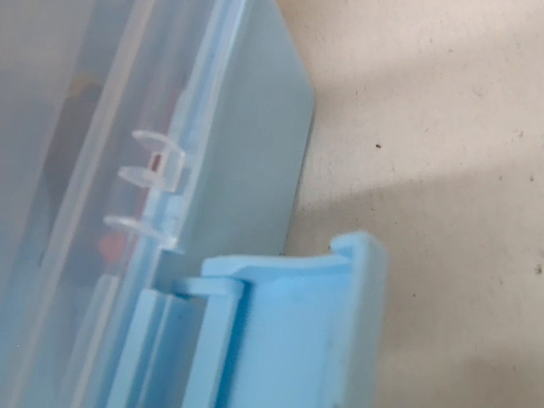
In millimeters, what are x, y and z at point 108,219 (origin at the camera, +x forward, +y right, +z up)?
(93, -34, -4)

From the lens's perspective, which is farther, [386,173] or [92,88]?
[386,173]

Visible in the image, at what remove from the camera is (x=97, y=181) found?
0.095 m

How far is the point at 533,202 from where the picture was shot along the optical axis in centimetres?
13.4

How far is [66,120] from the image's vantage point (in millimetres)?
95

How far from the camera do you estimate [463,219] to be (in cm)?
14.1

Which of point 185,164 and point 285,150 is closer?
point 185,164

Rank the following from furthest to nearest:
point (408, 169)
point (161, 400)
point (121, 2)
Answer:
point (408, 169), point (121, 2), point (161, 400)

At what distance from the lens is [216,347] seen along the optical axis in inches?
3.39

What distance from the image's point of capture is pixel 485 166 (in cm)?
14.6

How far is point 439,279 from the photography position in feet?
0.444

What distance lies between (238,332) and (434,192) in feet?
0.315

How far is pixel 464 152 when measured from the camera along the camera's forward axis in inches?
5.97

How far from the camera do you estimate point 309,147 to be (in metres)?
0.181

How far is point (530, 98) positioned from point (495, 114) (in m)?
0.013

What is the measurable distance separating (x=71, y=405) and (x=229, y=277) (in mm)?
39

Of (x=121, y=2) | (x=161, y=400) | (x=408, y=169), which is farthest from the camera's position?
(x=408, y=169)

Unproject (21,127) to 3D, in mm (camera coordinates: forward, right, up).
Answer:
(91, -49, 14)

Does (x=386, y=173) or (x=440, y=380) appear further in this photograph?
(x=386, y=173)

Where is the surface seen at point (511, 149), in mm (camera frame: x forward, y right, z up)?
(145, 88, 18)

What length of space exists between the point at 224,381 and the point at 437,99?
0.134 metres

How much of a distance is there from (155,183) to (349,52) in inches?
5.04
